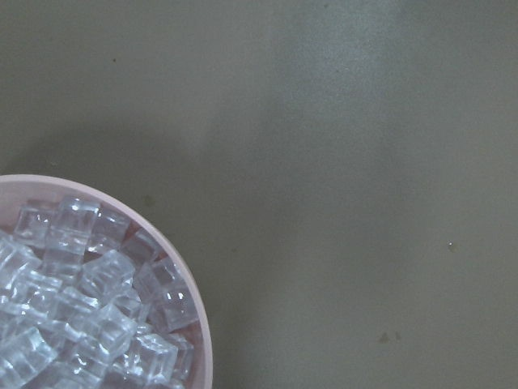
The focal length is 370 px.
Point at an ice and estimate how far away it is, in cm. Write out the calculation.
Position in the image: (110, 226)
Endpoints: (93, 228), (122, 238)
Size in pixels = sqrt((122 - 93)^2 + (238 - 228)^2) = 31 px
Real size: about 1.9 cm
Depth = focal length * real size / size in pixels = 370 * 1.9 / 31 = 22.7 cm
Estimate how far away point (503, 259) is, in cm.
29.0
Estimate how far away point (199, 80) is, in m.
0.30
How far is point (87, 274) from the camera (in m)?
0.23
